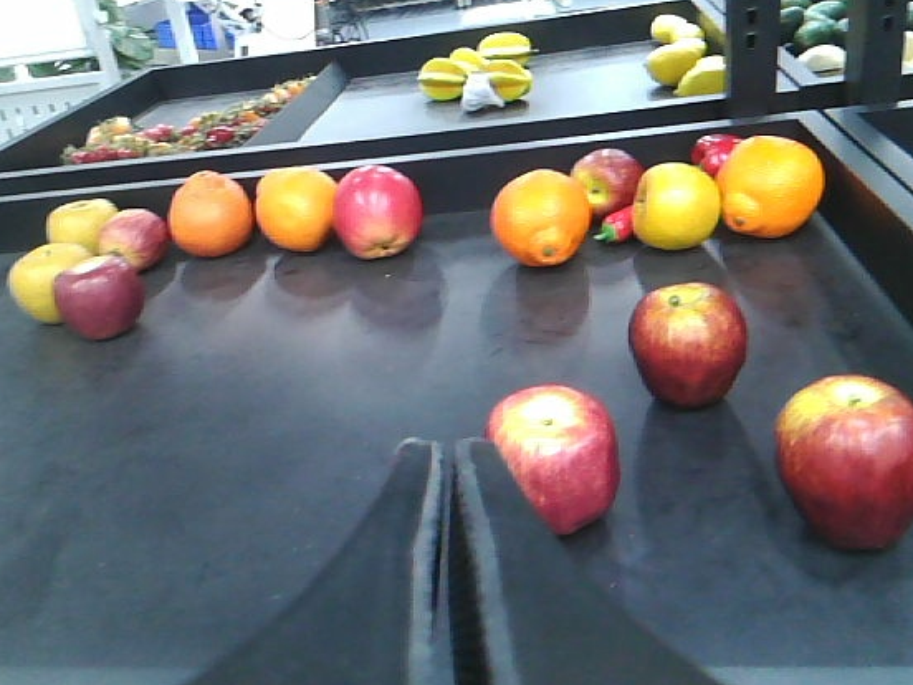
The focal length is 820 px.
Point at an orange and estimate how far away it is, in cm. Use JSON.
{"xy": [771, 181], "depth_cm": 74.0}
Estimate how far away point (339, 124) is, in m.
1.44
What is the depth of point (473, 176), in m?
0.96
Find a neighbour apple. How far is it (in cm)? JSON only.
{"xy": [687, 335], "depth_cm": 52.2}
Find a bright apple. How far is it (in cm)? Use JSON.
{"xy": [855, 445], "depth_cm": 39.8}
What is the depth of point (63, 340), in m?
0.77
